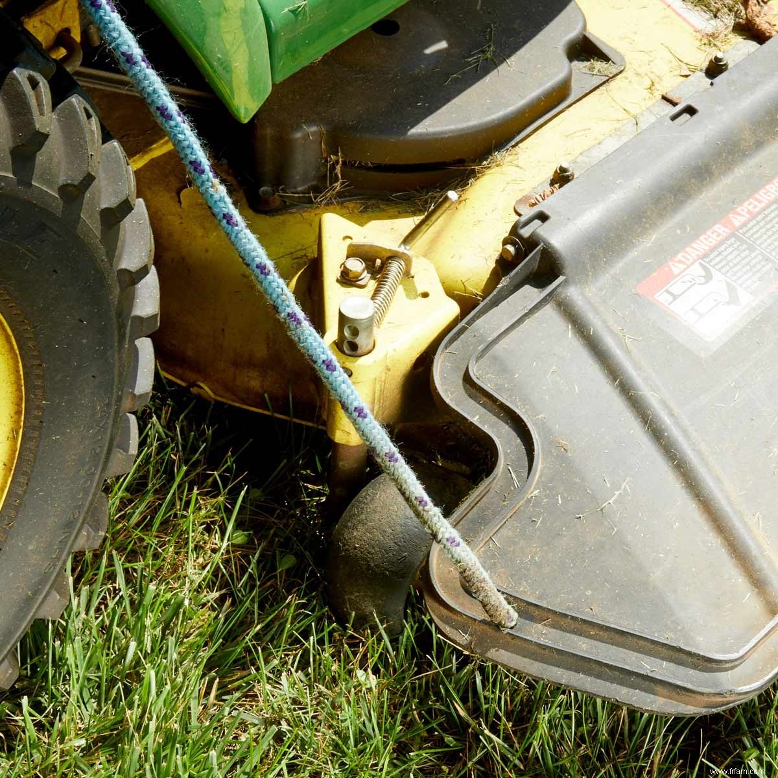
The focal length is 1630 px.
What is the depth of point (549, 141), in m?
1.234
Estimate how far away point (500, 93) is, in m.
1.216
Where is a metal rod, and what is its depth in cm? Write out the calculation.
Pixel: (429, 219)
Endpoints: (401, 247), (455, 192)
Span in the image = sqrt((455 - 401)^2 + (247 - 192)^2) = 77 px
Physical span: about 5.5 cm
Depth = focal length * physical span / span in the image = 1630 * 5.5 / 77 = 116.4 cm
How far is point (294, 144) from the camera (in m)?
1.166
